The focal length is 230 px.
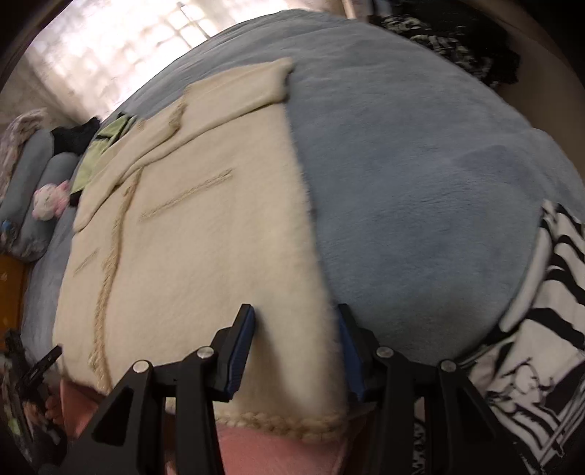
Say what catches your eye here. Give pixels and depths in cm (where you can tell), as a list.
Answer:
- blue fleece blanket (402, 182): 14.6 cm
- cream fuzzy cardigan (201, 255): 16.9 cm
- black-and-white patterned cloth (548, 329)

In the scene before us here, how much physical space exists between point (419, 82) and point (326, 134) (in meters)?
0.172

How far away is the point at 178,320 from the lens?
5.74 inches

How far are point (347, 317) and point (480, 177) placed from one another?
0.483 ft

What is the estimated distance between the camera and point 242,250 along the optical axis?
0.156 metres

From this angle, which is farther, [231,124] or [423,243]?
[231,124]

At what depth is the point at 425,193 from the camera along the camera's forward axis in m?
0.135

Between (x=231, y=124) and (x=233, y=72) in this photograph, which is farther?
(x=233, y=72)

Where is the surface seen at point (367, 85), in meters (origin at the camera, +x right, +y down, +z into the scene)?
(0.092, -0.208, 0.214)

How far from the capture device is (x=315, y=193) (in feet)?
0.545

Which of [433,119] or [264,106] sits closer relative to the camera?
[433,119]

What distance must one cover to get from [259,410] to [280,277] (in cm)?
8.0

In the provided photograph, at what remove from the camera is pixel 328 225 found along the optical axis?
148mm

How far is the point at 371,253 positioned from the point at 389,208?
0.037 meters

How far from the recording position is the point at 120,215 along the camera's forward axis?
0.260 m

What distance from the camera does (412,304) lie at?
0.351ft

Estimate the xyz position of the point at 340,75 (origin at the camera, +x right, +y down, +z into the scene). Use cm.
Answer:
(6.6, -25.1, 24.2)

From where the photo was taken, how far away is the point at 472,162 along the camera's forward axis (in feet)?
0.421
